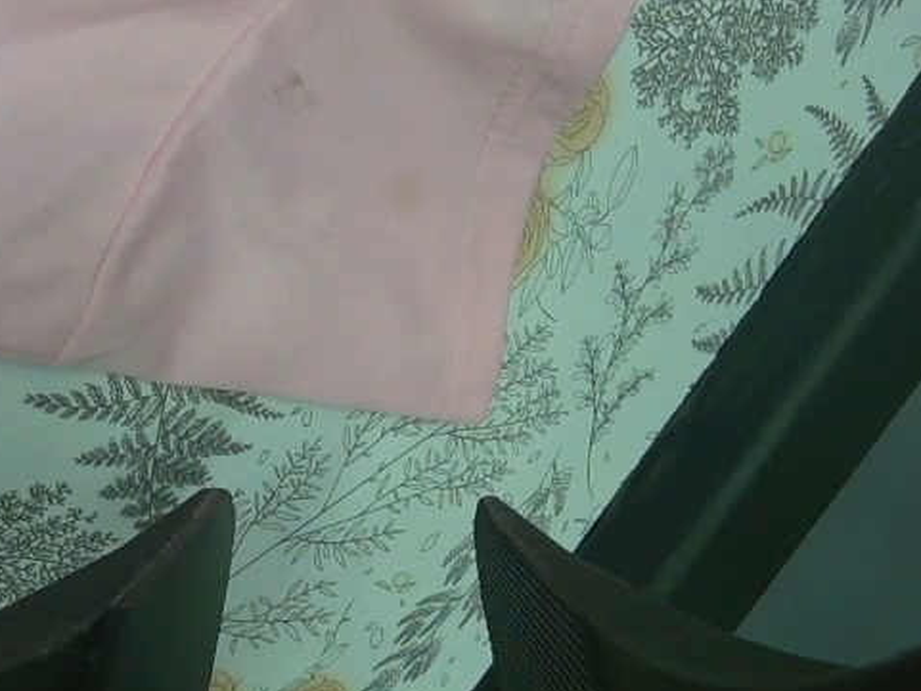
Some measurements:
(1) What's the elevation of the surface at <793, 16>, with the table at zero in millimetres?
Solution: 0
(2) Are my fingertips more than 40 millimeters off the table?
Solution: Yes.
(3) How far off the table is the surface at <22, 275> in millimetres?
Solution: 16
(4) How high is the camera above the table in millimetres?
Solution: 194
